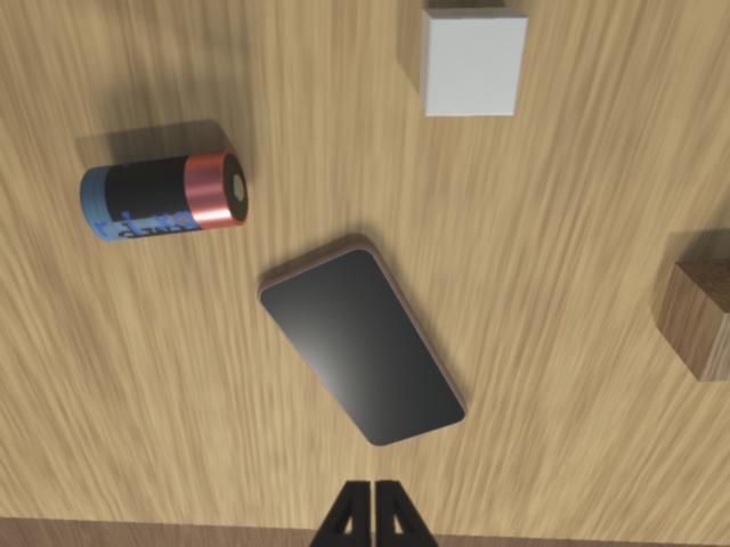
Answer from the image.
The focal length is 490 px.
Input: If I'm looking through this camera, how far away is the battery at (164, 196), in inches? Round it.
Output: I'd say 8in.
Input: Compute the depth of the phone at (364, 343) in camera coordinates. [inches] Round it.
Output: Close to 11in.
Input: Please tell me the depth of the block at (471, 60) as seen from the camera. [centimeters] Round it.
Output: It's 17cm away.
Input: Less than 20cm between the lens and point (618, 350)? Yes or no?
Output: No.
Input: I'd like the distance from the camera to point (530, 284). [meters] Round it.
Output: That's 0.26m.
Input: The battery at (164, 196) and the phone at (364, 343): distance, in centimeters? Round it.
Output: About 13cm.
